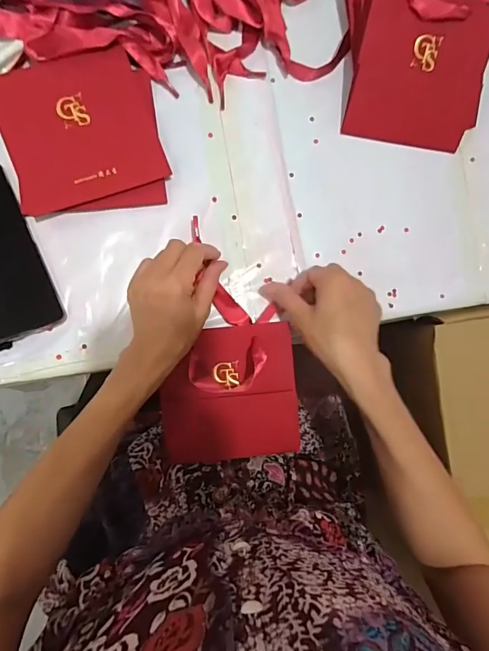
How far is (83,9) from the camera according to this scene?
0.392 m

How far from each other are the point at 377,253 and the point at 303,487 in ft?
0.913

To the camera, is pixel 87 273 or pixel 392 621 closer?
pixel 392 621

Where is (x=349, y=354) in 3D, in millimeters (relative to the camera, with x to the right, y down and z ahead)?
(92, 25, 357)

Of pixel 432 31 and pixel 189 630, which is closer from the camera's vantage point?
pixel 189 630

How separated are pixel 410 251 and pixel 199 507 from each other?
35.9cm

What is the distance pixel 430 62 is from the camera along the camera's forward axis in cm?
42.9

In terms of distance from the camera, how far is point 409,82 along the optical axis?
1.442 feet

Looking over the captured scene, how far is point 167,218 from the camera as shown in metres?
0.425

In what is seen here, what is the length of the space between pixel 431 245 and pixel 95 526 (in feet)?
1.536

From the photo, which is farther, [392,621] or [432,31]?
[432,31]

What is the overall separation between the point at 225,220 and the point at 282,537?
0.999 feet

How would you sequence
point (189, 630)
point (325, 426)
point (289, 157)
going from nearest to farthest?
point (189, 630)
point (289, 157)
point (325, 426)

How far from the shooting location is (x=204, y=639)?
21.4cm

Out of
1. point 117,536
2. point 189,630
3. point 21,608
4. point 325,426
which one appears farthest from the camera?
point 325,426

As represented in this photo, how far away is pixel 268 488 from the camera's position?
434 mm

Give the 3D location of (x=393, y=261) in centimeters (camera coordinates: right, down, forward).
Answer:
(17.0, -7.3, 46.3)

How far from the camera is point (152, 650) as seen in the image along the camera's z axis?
211 mm

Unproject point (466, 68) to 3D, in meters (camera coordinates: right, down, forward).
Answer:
(0.238, -0.276, 0.436)

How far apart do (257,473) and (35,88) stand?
447mm

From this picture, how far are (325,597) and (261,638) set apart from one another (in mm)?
43

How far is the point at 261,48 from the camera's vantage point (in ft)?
1.441

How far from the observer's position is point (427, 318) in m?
0.490
